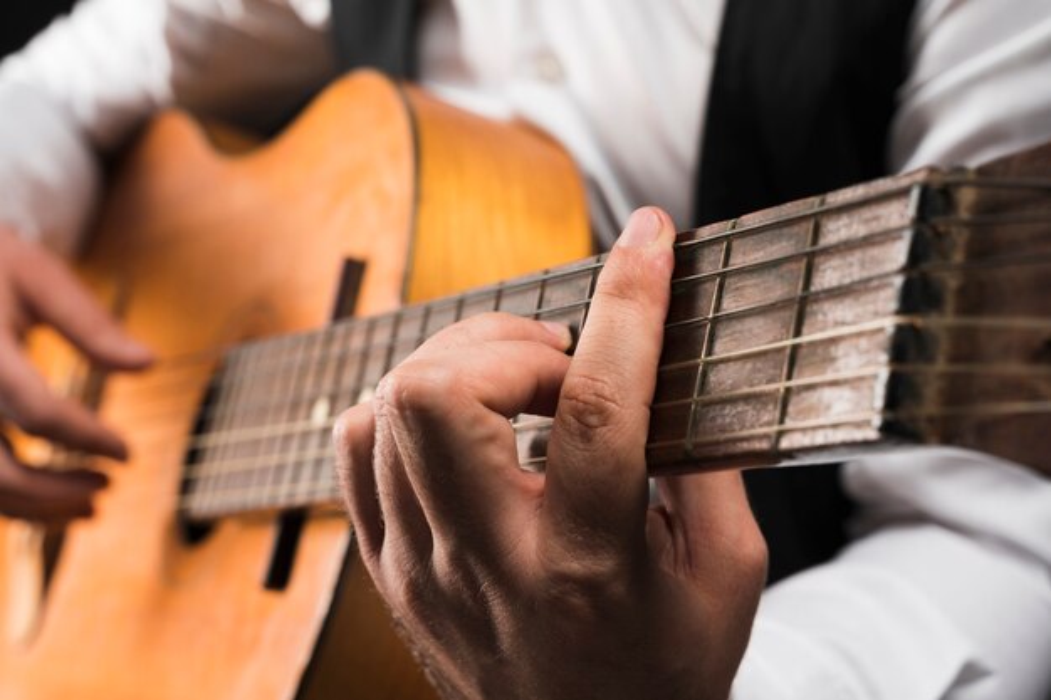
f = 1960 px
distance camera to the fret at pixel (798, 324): 14.5 inches
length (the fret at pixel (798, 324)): 1.9 inches
